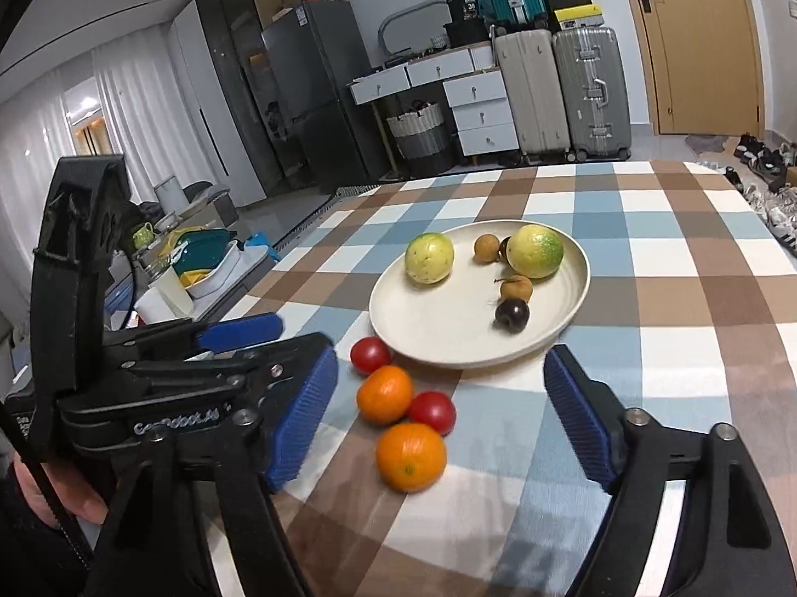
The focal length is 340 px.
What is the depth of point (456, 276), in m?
0.343
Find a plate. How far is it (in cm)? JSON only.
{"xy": [441, 323], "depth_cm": 29.1}
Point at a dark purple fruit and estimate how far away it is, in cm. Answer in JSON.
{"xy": [511, 314], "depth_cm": 24.9}
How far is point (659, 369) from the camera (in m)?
0.190
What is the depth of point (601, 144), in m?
1.581
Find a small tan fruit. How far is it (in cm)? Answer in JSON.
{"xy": [487, 244], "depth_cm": 33.8}
